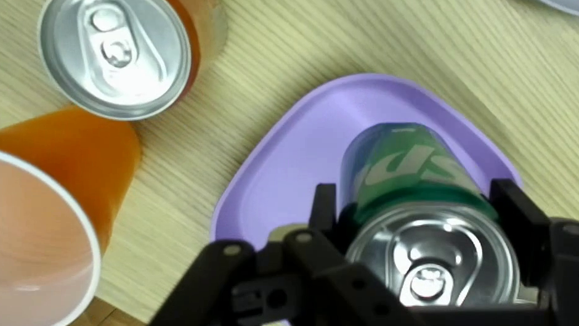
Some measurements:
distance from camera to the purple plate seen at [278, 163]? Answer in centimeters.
30.1 cm
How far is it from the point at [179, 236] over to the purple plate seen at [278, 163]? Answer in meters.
0.091 m
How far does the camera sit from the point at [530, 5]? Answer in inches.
10.4 in
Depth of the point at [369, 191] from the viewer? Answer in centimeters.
14.7 cm
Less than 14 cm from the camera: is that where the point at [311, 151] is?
no
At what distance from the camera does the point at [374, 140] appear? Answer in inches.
7.5 in
